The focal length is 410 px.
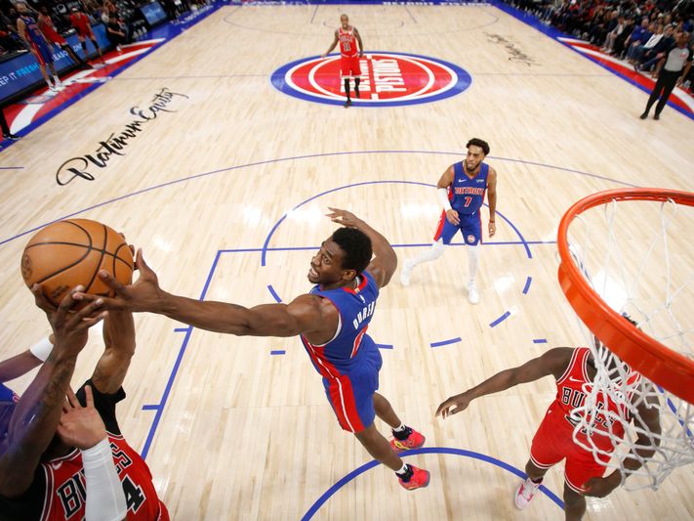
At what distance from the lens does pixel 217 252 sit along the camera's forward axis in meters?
5.27

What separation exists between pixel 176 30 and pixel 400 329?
16843 millimetres

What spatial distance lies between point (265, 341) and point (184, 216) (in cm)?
280

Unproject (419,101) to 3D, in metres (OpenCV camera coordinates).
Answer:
(1.74, -3.82, 9.79)

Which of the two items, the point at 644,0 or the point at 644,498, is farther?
the point at 644,0

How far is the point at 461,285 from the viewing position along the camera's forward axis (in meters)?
4.75

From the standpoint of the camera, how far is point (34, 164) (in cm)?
728

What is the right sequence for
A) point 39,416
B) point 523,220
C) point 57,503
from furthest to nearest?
1. point 523,220
2. point 57,503
3. point 39,416

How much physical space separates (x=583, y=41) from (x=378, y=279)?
17264 millimetres

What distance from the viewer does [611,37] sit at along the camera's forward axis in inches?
532

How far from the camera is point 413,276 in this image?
194 inches

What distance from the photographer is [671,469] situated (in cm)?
202

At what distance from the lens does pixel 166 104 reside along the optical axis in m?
9.63

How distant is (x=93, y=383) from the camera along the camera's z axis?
1990 mm

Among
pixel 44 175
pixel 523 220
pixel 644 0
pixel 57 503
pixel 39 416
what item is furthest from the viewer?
pixel 644 0

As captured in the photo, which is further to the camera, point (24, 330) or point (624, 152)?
point (624, 152)

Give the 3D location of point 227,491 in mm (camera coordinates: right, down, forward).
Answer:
(-864, 1674, 2978)

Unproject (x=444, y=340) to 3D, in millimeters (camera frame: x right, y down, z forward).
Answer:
(980, 803, 4087)

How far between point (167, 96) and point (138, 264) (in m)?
10.0

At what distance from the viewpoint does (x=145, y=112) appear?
30.2 feet

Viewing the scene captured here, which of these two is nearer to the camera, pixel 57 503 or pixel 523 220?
pixel 57 503

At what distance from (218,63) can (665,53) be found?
41.3 ft

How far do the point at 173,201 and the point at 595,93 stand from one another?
10359 mm
